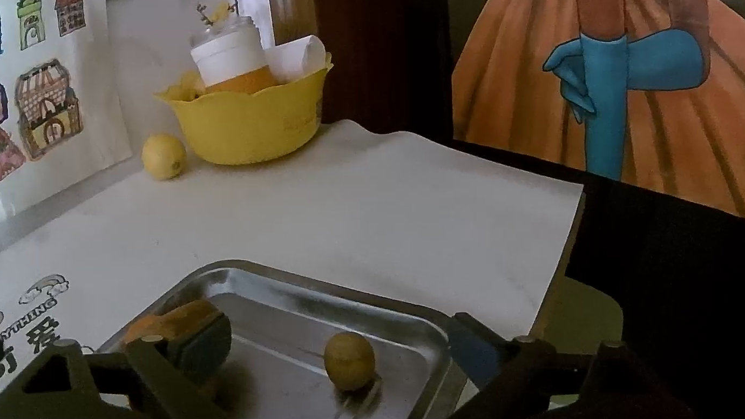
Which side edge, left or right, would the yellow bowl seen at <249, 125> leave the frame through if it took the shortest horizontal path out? left
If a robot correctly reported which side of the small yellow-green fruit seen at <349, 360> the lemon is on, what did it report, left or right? left
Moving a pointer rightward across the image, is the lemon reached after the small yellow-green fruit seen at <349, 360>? no
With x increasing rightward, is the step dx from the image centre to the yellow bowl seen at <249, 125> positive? no
